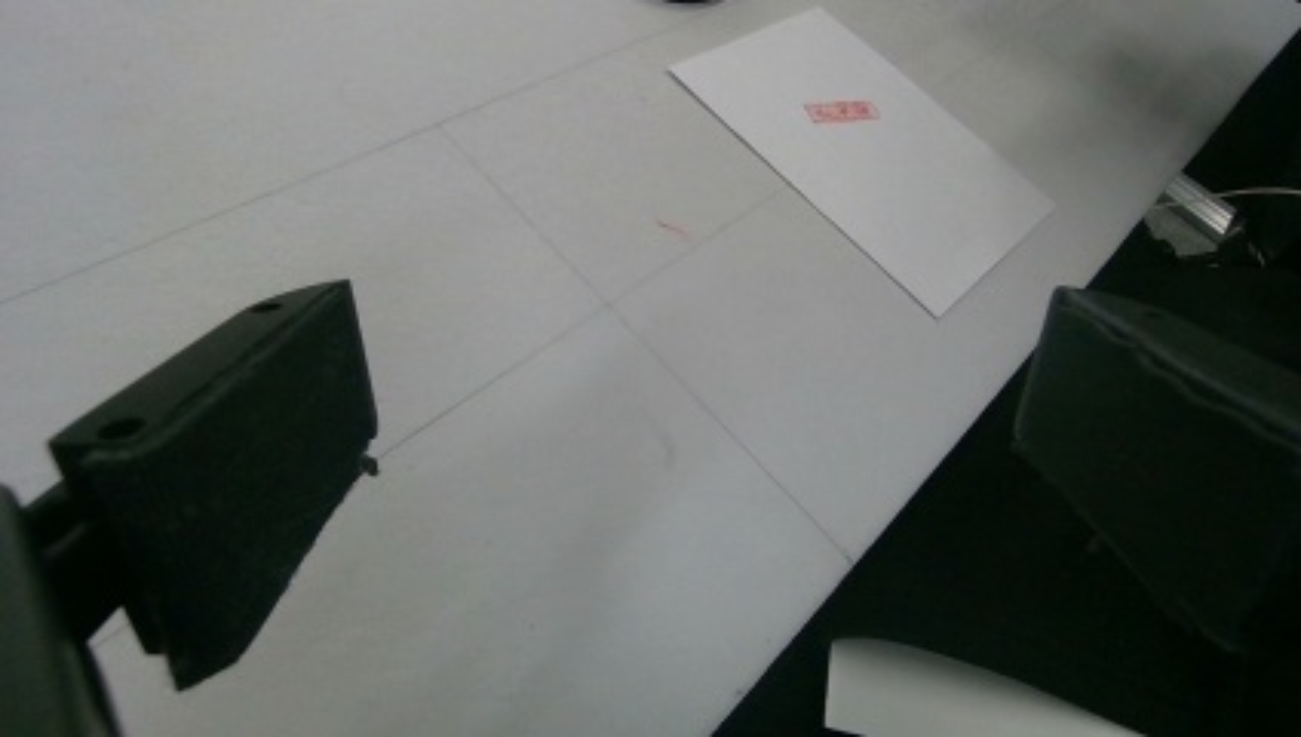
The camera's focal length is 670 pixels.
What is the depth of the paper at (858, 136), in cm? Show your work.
Physical size ≈ 14.4 cm
Edges: (751, 38), (996, 262)
Size in the image = √((996 − 751)² + (262 − 38)²) = 332 px
Depth = focal length × physical size ÷ size in the image = 670 × 14.4 ÷ 332 = 29.1 cm
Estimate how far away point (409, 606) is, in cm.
15.8
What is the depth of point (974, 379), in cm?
23.4
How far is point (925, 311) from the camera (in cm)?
24.4
